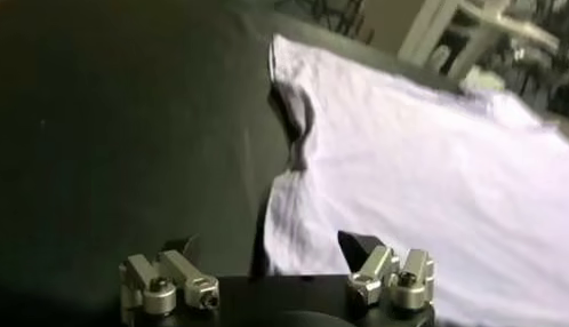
How far is the spot at pixel (49, 44) away from the spot at pixel (32, 266), in m?
Answer:
0.262
Distance to the spot at pixel (49, 44) exceeds distance to the spot at pixel (106, 228) by how much, in m?
Answer:
0.133
Find the distance between the spot at pixel (106, 228) and the spot at pixel (560, 223). Give it in m.
Answer:
0.394
